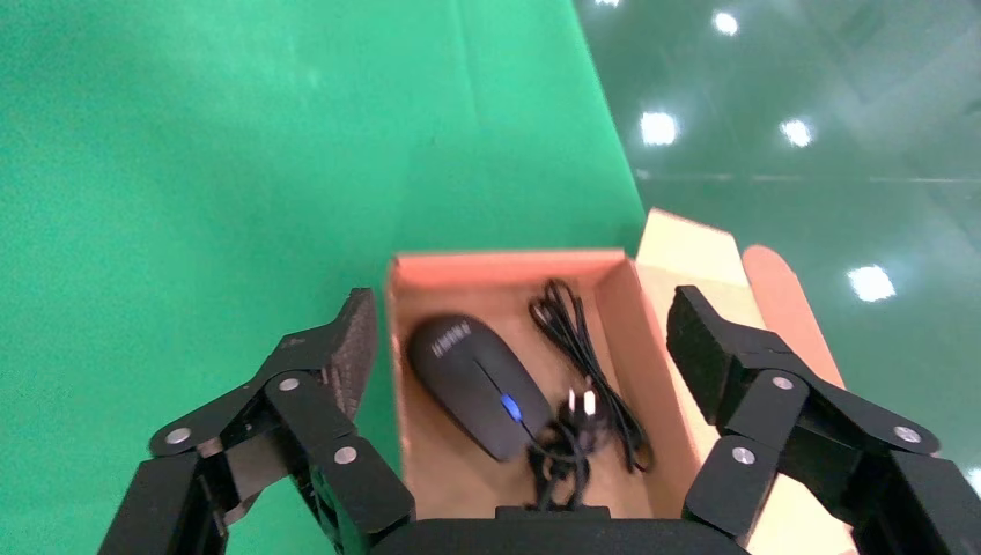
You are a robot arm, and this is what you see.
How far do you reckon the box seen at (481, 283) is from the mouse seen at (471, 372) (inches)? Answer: 3
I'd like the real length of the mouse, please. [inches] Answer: 4
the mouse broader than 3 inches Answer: No
